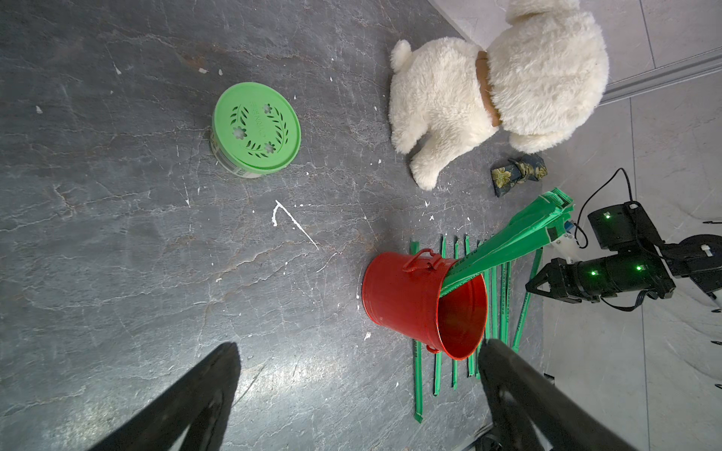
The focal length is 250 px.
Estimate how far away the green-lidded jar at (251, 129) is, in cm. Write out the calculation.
Physical span: about 6.8 cm
Edge pixels: (211, 127), (301, 133)
Span in pixels = sqrt((301 - 211)^2 + (133 - 127)^2) = 90 px
Distance = focal length * physical span / span in pixels = 250 * 6.8 / 90 = 18.9 cm
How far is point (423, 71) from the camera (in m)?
0.30
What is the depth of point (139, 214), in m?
0.20
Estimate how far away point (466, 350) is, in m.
0.26
